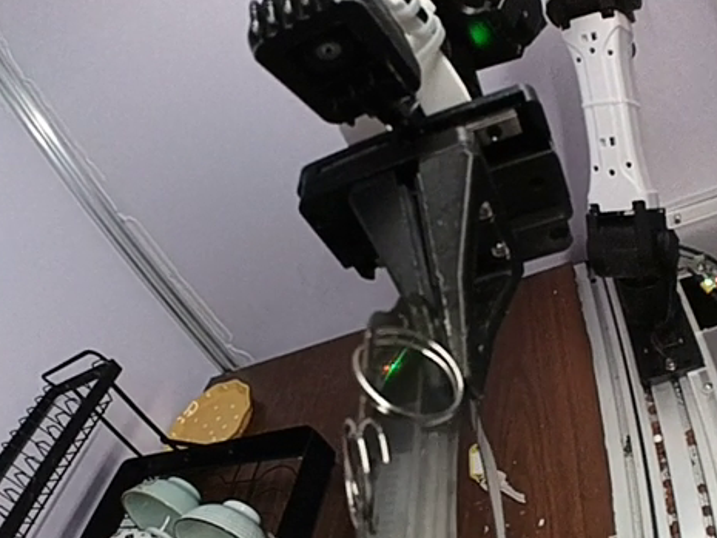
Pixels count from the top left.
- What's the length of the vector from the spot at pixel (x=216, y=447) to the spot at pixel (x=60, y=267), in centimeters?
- Roughly 41.4 cm
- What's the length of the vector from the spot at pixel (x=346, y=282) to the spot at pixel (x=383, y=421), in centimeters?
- Roughly 77.1 cm
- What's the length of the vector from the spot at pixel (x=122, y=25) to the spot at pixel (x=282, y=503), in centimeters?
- Roughly 71.3 cm
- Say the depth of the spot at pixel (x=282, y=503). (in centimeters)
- Roughly 57.5 cm
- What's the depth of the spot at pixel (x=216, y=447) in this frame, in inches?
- Roughly 25.6 in
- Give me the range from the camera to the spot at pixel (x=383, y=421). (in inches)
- Roughly 3.6 in
